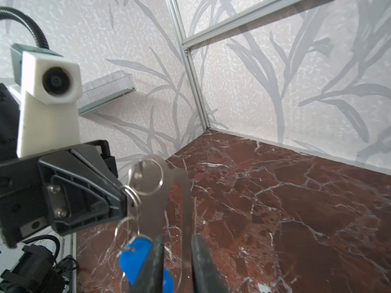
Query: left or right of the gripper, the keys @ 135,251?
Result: Going by the photo, left.
